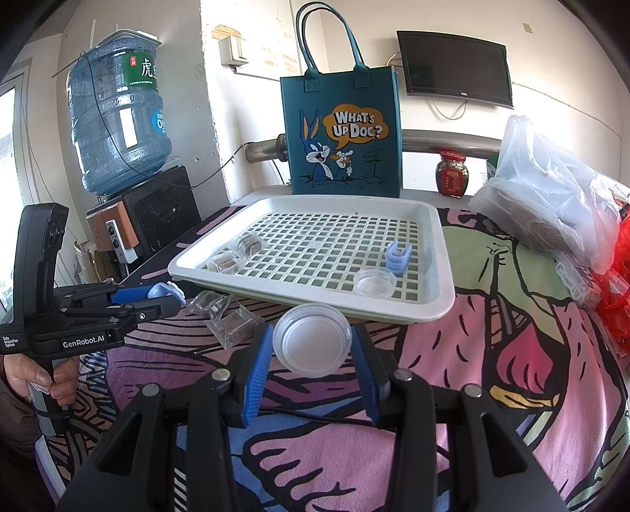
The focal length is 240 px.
Estimate how far the spot at (184, 188) lies from the spot at (454, 373) in the physical scene. In mm, please. No need to be exact. Format: JSON
Answer:
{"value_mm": 648}
Which is farther out, the spot at (259, 377) or the spot at (454, 373)? Format: JSON
Answer:
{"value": "spot at (454, 373)"}
distance camera the spot at (378, 64)
In mm, please. No need to be exact. Format: JSON
Answer:
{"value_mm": 1074}
Compare the spot at (236, 458) with the spot at (179, 195): which one is closer to the camera? Format: JSON
Answer:
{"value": "spot at (236, 458)"}
Which sits further from the lens, the spot at (184, 188) or the spot at (480, 347)? Format: JSON
Answer:
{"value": "spot at (184, 188)"}
Could you tell me how far apart the spot at (480, 347) and the spot at (179, 195) really are? In mm, please. No need to be exact. Format: JSON
Answer:
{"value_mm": 646}
Tell me how far it is between the spot at (236, 458) and the spot at (259, 377). In mm, please. No need to be exact. Format: JSON
Answer:
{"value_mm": 89}
